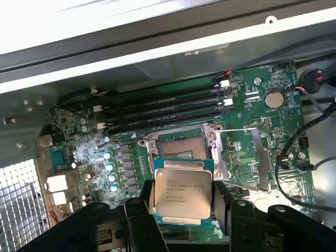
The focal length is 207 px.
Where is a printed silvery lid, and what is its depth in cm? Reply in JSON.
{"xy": [182, 192], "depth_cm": 14.1}
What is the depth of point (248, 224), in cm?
8.2
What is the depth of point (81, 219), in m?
0.089
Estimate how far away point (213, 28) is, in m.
0.095
